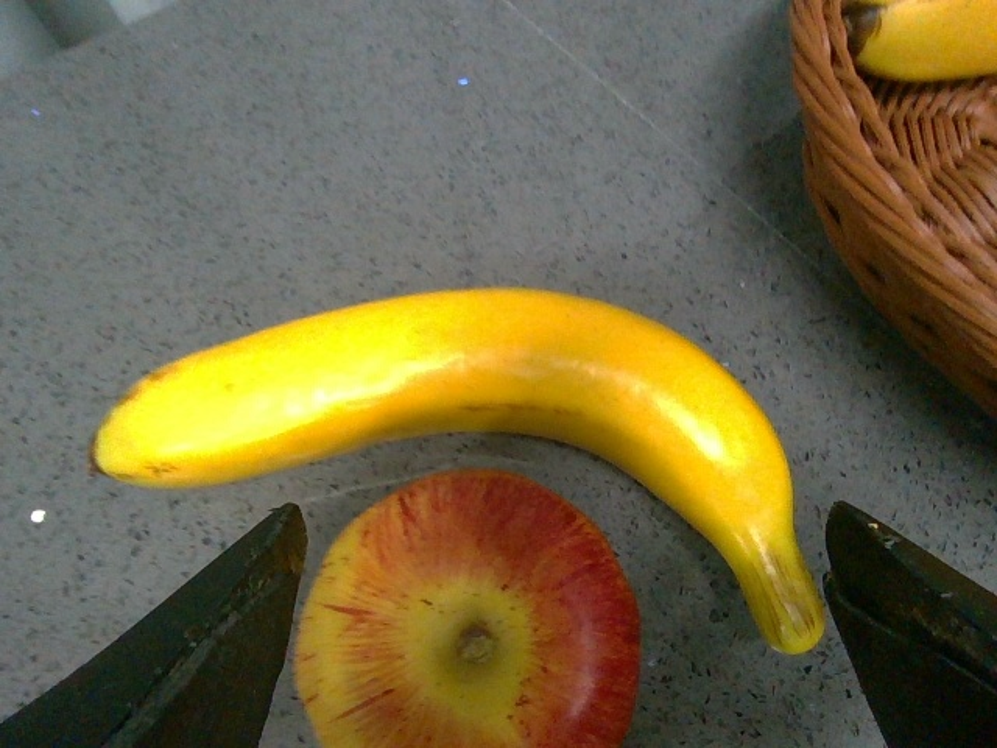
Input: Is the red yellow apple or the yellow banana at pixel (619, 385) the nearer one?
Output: The red yellow apple is closer to the camera.
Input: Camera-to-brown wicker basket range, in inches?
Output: I'd estimate 5.9 in.
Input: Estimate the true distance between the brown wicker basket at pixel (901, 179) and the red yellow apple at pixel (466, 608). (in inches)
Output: Around 5.6 in.
